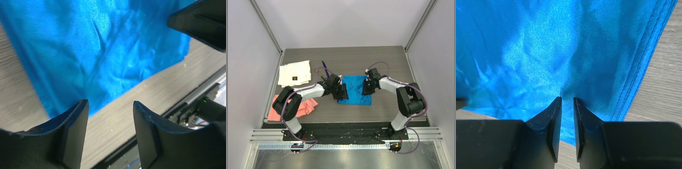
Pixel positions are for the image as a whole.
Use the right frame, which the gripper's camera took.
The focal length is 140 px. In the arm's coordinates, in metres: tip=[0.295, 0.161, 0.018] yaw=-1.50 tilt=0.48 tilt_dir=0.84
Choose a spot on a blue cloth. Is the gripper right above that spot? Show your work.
Blue cloth: pixel (567, 100)
Spot straight below the gripper: (568, 98)
Offset right in the image ≈ -0.001 m
Offset up in the image ≈ -0.003 m
Image right, in the arm's axes = (cos(yaw), sin(yaw)) = (cos(-1.50), sin(-1.50)) = (0.071, -0.997)
Image up, in the arm's axes = (-sin(yaw), cos(yaw)) = (0.997, 0.071)
Move = offset right * image right + offset up * image up = -0.001 * (0.071, -0.997) + (-0.003) * (0.997, 0.071) = (-0.003, 0.001) m
Goal = tip + move = (0.295, 0.161) + (-0.003, 0.001) = (0.292, 0.162) m
Distance to move = sqrt((-0.003)^2 + 0.001^2) = 0.003 m
Lined up (within 0.02 m)? 0.003 < 0.02, so yes
